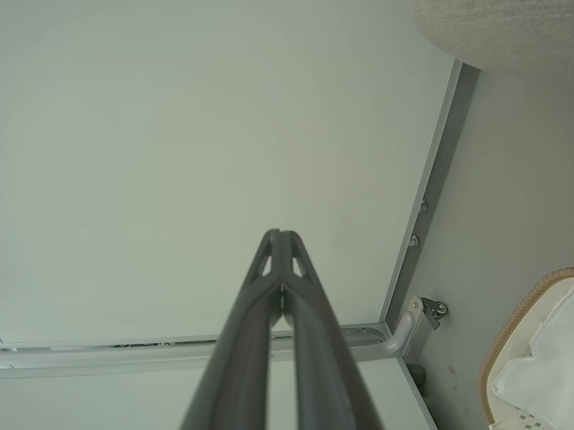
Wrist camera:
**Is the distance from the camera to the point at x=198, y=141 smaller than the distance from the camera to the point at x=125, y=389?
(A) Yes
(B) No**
(A) Yes

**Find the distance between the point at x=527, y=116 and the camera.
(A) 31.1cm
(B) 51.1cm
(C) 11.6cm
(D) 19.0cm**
(B) 51.1cm

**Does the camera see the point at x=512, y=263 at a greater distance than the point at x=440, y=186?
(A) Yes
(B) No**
(B) No

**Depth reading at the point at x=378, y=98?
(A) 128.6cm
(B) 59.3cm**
(B) 59.3cm

